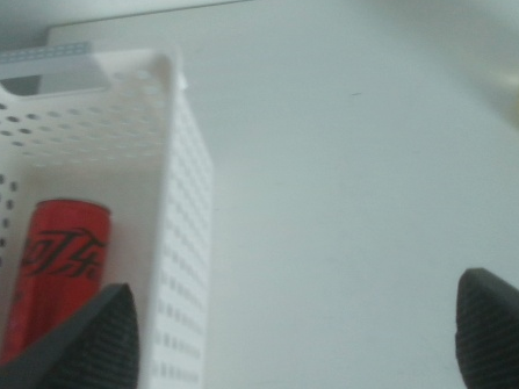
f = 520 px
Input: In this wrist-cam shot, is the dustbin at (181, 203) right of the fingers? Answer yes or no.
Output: no
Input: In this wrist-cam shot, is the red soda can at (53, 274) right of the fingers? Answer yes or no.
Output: no
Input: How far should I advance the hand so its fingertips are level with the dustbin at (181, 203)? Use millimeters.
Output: 186 mm
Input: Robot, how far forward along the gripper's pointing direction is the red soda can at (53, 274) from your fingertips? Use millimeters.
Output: 204 mm
